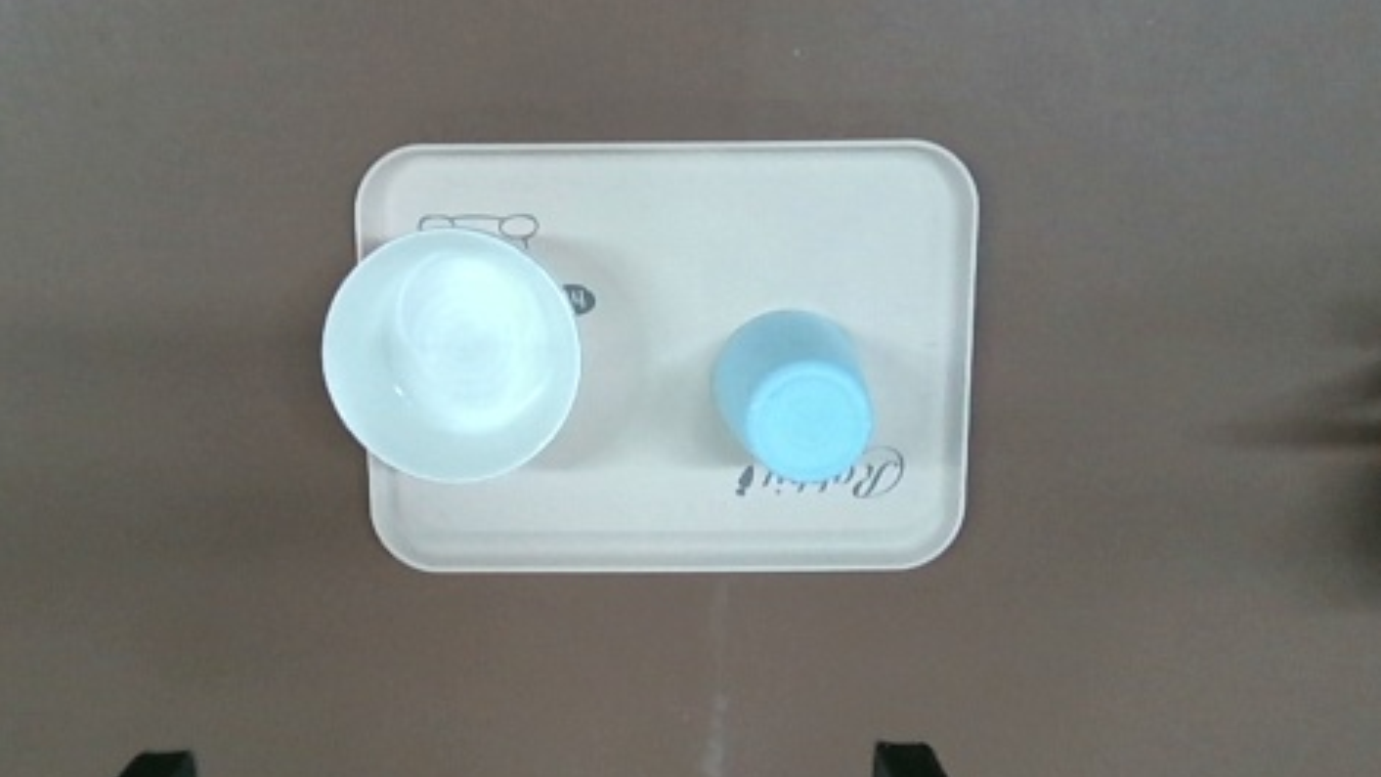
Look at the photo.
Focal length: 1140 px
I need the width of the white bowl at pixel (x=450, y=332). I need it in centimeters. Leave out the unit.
11.8
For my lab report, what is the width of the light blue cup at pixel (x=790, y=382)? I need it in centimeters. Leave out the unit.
6.4
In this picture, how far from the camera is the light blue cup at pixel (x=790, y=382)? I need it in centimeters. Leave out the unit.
49.3
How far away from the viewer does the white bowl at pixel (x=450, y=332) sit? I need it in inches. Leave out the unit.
22.2
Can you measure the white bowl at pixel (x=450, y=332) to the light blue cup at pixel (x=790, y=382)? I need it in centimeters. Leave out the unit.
17.4
